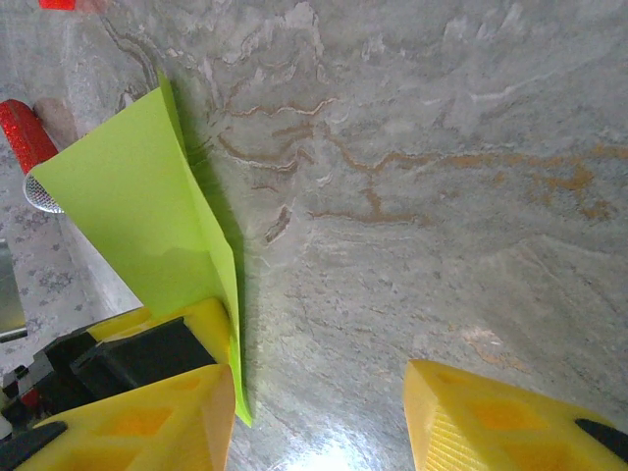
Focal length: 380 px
Please report the distance between the lens and point <481, 54>. Roughly is fine. Write numbers in words. eight centimetres
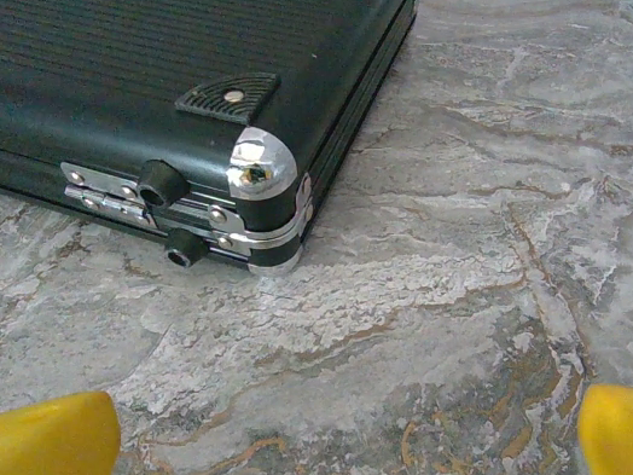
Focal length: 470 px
Please report the distance between the lens and point <420, 219>. Roughly is fine. Write numbers in words. twenty centimetres
